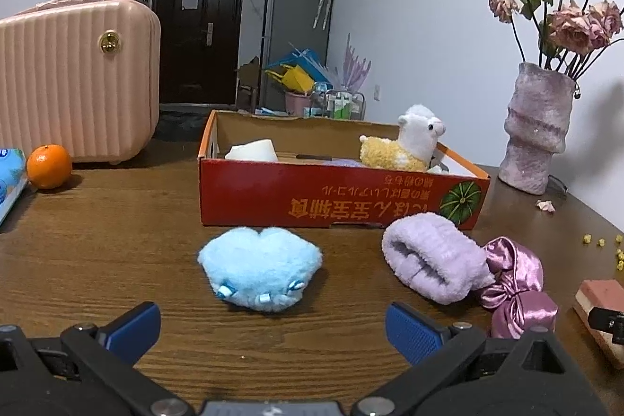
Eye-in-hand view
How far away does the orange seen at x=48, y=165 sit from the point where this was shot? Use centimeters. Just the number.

36.8

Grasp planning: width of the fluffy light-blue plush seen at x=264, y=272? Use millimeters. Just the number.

84

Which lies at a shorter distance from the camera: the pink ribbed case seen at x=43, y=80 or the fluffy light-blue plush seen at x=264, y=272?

fluffy light-blue plush

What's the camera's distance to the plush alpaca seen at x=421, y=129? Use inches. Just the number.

16.9

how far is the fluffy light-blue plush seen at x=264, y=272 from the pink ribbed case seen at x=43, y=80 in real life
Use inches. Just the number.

15.9

